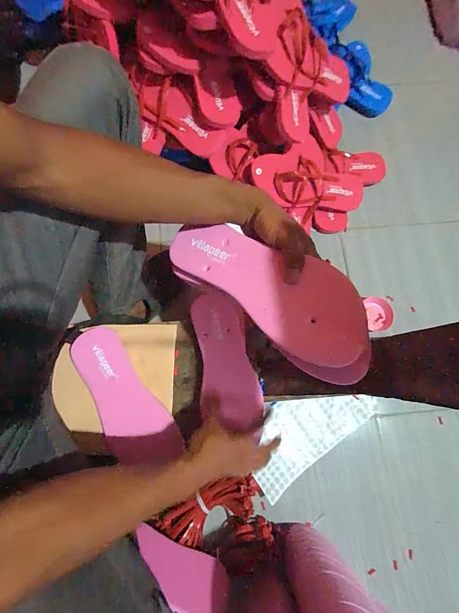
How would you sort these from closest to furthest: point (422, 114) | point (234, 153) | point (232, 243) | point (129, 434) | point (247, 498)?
point (232, 243) → point (129, 434) → point (247, 498) → point (234, 153) → point (422, 114)

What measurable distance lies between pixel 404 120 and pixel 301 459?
0.841 metres

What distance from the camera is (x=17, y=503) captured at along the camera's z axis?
24.7cm

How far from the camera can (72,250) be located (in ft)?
1.186

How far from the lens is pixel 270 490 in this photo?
51.8cm

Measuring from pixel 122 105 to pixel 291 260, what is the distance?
0.814 feet

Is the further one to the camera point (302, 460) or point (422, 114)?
point (422, 114)

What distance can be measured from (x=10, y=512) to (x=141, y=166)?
325mm

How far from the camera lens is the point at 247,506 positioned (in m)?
0.497

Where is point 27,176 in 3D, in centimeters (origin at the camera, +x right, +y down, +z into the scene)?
(-16.5, -10.5, 24.2)

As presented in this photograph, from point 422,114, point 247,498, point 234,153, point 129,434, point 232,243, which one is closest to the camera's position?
point 232,243

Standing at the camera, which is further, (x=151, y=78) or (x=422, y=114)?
(x=422, y=114)

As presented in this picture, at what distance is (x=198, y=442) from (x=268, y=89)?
57.2cm

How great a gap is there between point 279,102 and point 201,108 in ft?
0.476

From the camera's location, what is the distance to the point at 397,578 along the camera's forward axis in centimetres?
51.6

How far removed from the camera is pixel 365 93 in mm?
705

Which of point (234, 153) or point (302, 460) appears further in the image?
point (234, 153)

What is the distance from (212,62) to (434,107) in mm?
597

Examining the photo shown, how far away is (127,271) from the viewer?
462 millimetres

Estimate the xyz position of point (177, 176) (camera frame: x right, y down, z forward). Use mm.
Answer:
(-55, -137, 313)

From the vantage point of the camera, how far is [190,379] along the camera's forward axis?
1.619 ft

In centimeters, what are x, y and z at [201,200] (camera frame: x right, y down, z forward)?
(-3.1, -11.8, 33.1)

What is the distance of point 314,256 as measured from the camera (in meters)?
0.311
